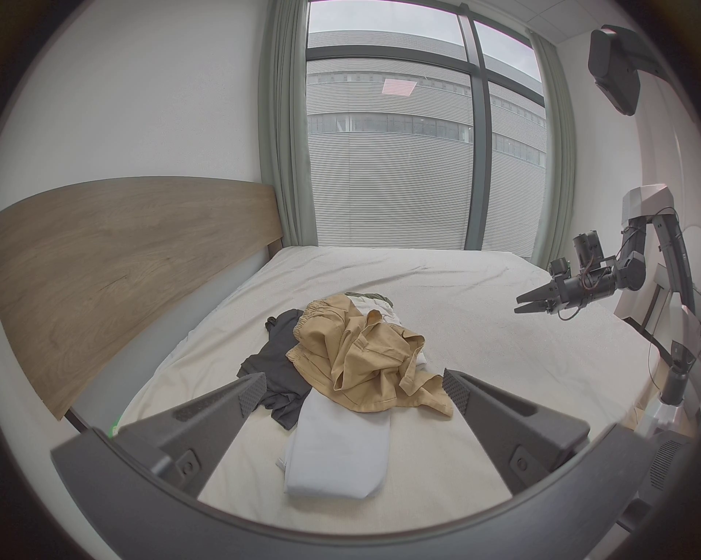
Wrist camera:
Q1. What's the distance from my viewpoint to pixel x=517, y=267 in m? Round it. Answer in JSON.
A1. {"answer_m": 1.02}

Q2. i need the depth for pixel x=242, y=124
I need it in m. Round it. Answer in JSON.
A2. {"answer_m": 0.84}

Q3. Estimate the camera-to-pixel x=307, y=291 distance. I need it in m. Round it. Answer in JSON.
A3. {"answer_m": 0.74}

